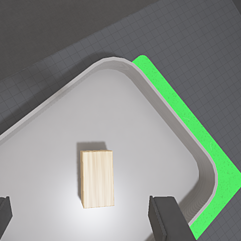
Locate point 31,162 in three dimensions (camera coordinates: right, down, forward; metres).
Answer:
(-0.130, 0.062, 0.282)

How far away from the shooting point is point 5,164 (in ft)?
0.891

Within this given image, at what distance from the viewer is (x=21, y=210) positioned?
27.3cm

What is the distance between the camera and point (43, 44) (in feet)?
3.477

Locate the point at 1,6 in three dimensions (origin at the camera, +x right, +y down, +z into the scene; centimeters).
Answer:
(-62.9, -60.5, 101.3)

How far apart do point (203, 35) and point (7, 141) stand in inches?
15.34

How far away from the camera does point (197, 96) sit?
0.382 meters

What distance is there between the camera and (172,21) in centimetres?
38.3

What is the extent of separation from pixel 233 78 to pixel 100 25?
3.132ft

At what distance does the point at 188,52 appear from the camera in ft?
1.266

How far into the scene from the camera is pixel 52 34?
1.080 meters

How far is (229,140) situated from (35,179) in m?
0.342

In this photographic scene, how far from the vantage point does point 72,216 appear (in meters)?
0.293

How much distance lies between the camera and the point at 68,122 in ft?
0.998

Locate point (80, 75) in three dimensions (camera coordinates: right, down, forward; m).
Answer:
(-0.057, -0.064, 0.280)
